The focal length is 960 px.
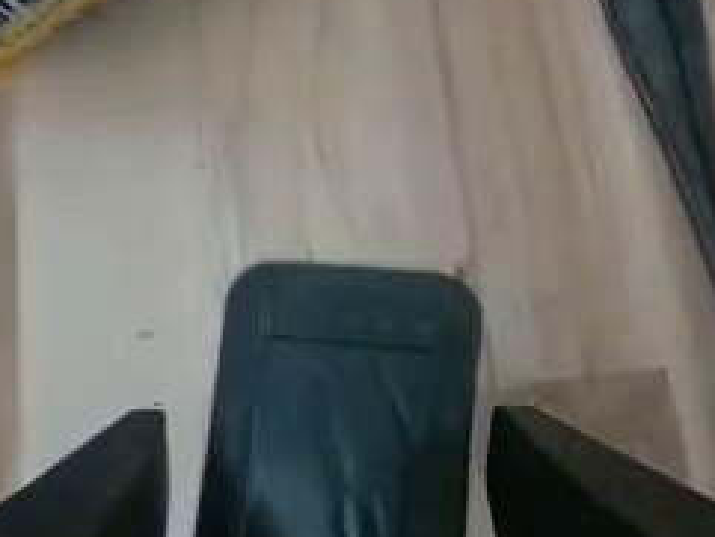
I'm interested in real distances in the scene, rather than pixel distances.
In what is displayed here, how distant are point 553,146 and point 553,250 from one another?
0.074ft

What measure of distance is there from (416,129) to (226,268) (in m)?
0.051

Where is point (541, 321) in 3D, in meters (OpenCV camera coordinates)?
(0.036, 0.011, 0.196)

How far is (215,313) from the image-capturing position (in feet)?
0.664

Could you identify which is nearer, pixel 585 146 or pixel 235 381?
pixel 235 381

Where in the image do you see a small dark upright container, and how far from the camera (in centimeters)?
(324, 514), 10.5 centimeters

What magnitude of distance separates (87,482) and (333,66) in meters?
0.150

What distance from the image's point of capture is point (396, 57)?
0.216 m

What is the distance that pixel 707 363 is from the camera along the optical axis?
0.190m

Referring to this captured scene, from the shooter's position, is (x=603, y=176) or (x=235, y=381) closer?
(x=235, y=381)

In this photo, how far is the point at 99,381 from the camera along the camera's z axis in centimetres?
20.1

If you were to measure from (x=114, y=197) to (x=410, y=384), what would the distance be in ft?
0.405

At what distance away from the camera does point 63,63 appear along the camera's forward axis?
22.4cm

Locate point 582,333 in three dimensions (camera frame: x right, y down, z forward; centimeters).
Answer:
(4.4, 1.3, 19.4)

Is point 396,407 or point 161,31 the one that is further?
point 161,31

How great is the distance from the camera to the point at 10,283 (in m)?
0.209

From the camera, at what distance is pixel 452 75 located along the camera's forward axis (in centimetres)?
21.3

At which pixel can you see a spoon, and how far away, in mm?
(695, 188), 200 mm

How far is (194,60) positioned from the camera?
0.724 ft
